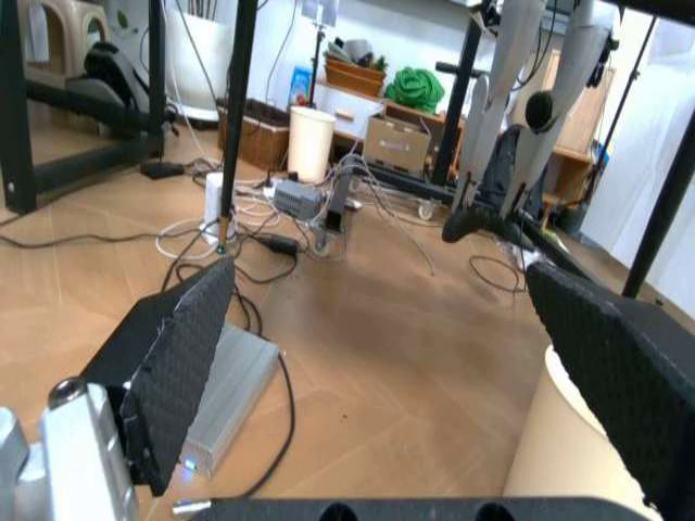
d(the surface at (65, 35), the surface at (207, 143)) (metres): 0.74
measured depth of the surface at (207, 143) (metres): 2.06
estimated depth of the surface at (297, 335) (metres): 0.88
range delta the surface at (622, 125) minus the surface at (65, 35) (metres): 0.31
depth offset the surface at (427, 220) relative to the surface at (457, 488) (metres): 1.26
estimated depth of the surface at (337, 78) (metres): 2.19
